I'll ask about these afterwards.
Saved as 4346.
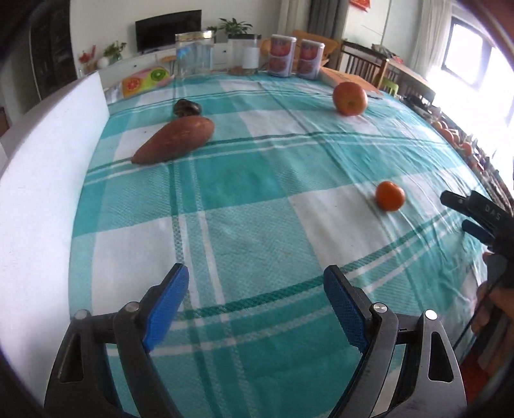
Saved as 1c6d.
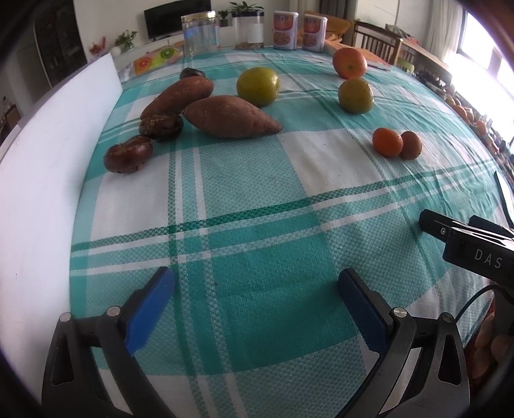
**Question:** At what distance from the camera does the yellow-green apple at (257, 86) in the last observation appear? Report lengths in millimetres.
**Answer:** 183

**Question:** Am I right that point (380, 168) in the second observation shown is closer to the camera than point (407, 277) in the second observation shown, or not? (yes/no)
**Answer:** No

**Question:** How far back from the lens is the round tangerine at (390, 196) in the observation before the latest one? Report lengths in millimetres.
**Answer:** 162

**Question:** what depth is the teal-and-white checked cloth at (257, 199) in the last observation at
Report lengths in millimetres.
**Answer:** 138

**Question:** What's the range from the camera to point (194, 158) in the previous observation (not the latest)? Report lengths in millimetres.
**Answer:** 196

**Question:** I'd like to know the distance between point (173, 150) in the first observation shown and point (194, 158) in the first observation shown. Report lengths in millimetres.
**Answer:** 26

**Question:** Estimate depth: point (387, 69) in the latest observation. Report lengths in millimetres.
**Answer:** 383

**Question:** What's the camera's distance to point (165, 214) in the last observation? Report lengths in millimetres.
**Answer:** 132

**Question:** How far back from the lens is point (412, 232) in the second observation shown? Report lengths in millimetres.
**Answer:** 120

